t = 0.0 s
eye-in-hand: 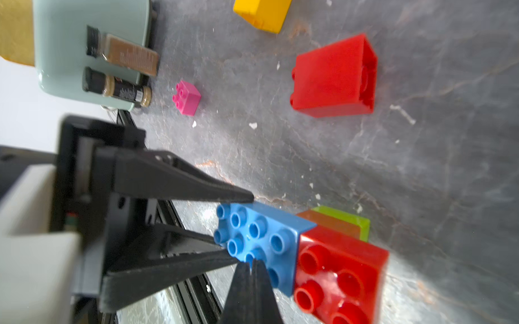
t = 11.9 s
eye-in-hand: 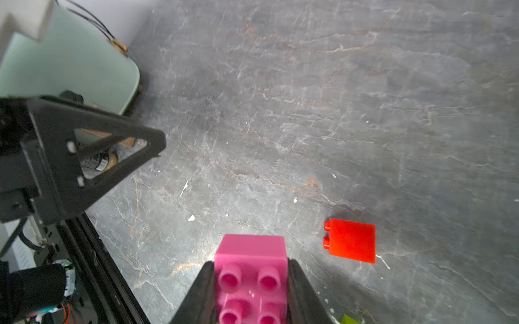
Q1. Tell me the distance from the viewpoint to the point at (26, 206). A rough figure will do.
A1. about 106 millimetres

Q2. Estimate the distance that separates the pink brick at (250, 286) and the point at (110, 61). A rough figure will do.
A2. about 383 millimetres

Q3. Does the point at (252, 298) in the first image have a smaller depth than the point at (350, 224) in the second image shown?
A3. yes

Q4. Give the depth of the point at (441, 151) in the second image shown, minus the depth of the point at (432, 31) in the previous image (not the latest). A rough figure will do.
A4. 102 millimetres

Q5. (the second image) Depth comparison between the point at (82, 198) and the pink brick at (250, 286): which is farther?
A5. the point at (82, 198)

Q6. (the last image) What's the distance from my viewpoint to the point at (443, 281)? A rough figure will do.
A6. about 183 millimetres

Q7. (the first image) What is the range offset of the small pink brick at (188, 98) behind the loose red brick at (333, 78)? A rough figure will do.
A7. about 137 millimetres

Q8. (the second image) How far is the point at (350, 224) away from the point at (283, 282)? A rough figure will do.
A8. about 131 millimetres

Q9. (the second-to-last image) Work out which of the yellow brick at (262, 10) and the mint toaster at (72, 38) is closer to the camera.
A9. the yellow brick

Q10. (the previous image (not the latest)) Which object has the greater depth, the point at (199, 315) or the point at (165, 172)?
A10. the point at (199, 315)

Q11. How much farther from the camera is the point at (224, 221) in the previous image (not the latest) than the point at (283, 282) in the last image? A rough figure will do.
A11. 46 millimetres

